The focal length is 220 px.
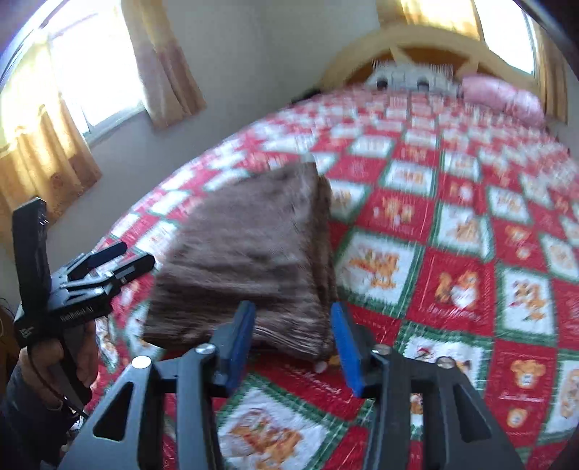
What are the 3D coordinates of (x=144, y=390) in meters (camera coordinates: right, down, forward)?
(-0.047, 0.045, 0.049)

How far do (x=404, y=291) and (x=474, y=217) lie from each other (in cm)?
18.1

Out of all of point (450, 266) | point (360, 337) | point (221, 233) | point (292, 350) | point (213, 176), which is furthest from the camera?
point (213, 176)

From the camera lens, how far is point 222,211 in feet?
0.976

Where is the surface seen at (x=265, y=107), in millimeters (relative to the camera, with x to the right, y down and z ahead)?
(-240, -1268, 1714)

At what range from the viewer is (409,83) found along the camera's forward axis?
932 millimetres

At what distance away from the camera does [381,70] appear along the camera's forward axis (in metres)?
1.101

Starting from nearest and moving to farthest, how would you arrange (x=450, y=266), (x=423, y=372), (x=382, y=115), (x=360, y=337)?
(x=423, y=372) → (x=360, y=337) → (x=450, y=266) → (x=382, y=115)

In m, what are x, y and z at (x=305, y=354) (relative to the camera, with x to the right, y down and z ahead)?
(0.011, 0.085, 0.166)

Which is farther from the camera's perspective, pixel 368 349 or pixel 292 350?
pixel 292 350

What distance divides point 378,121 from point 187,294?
70.2 cm

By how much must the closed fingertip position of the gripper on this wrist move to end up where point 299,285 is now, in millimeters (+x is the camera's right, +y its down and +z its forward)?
(6, -3, 70)

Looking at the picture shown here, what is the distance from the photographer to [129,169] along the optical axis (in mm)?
1059

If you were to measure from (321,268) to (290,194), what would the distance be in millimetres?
118

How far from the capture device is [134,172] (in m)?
1.089

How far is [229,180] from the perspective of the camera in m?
0.489

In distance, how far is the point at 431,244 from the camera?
0.235 meters

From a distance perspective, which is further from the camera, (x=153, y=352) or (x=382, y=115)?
(x=382, y=115)

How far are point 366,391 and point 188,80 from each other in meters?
1.648

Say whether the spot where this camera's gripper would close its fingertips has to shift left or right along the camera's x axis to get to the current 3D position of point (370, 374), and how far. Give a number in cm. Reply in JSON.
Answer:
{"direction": "right", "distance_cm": 2.7}

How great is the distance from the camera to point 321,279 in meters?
0.207

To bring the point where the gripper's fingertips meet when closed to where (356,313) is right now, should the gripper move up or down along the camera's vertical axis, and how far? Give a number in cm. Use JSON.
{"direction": "down", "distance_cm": 2.6}

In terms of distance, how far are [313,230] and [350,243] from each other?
0.187 feet

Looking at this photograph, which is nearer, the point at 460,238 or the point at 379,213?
the point at 460,238

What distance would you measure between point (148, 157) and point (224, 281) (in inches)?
54.60

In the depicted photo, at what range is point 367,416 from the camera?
0.431 feet

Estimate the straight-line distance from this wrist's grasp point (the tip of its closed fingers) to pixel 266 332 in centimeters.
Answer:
7.0
